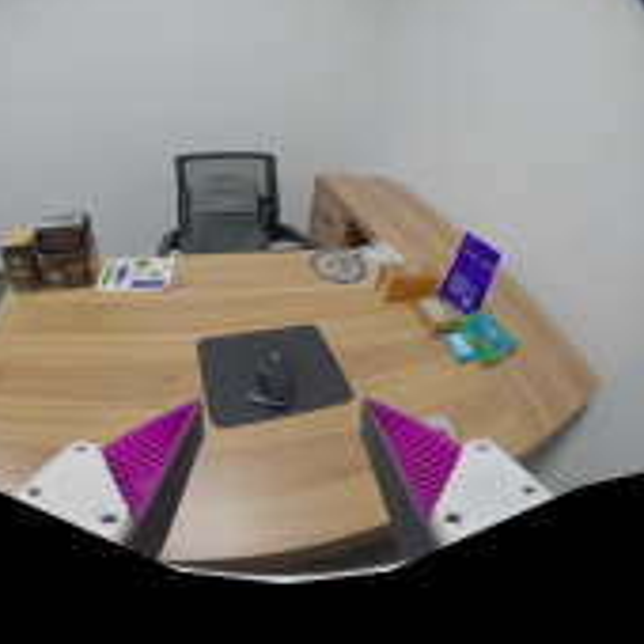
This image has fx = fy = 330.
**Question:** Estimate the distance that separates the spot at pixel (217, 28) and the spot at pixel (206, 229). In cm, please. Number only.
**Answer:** 116.5

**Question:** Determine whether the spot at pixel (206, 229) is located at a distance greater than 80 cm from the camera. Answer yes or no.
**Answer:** yes

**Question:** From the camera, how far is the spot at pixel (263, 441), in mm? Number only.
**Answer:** 496

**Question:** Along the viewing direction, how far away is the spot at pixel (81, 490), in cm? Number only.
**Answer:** 6.8

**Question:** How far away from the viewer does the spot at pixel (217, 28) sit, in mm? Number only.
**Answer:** 1131

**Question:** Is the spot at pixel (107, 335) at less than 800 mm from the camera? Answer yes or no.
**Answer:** yes

